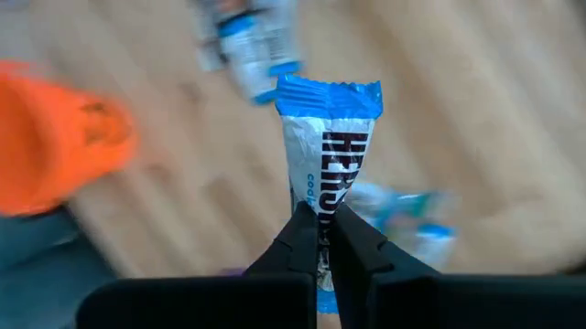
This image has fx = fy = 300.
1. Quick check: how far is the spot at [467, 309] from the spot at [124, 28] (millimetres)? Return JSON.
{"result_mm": 448}
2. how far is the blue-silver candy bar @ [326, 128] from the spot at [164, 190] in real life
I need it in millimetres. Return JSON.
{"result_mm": 366}
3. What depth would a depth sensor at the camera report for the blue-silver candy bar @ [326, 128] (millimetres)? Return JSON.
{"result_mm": 85}
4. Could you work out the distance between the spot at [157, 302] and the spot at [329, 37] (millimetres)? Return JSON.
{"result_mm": 333}
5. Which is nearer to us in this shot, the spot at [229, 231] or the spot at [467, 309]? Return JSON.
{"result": "spot at [467, 309]"}
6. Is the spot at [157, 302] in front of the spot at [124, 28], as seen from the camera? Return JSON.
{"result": true}
